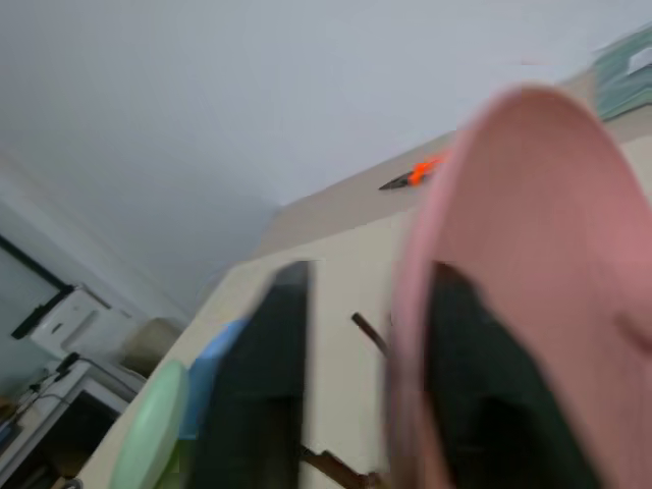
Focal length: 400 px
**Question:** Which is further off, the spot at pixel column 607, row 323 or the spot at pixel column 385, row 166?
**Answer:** the spot at pixel column 385, row 166

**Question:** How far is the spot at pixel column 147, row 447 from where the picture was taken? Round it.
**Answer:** 0.58 meters

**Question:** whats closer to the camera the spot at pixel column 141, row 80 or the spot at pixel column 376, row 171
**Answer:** the spot at pixel column 376, row 171

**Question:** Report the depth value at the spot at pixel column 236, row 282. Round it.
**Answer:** 0.81 meters

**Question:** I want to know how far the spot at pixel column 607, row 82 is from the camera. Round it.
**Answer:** 0.44 meters

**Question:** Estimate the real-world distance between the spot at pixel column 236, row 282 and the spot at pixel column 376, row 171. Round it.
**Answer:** 0.35 meters

